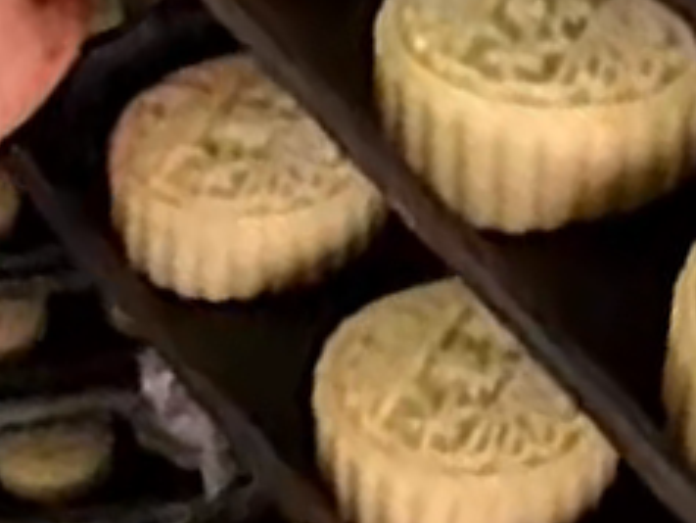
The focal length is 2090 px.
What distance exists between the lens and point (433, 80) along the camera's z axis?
39.5 cm

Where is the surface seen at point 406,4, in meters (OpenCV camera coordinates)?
(0.012, -0.050, 0.410)

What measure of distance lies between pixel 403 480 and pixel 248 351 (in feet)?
0.30

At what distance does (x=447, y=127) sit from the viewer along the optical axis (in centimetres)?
39.4

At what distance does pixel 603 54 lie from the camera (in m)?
0.39

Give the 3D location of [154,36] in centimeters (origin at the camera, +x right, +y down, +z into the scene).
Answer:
(-4.8, -5.6, 54.0)

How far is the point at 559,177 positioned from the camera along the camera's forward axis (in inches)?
15.29

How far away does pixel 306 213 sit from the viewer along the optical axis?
0.51 meters

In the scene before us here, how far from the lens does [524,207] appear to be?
394 mm

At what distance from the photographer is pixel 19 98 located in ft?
1.67

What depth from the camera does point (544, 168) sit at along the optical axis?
388 millimetres

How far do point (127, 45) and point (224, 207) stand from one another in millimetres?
57

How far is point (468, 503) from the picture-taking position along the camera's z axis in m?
0.44

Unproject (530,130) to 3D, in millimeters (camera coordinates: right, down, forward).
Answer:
(33, -24, 386)
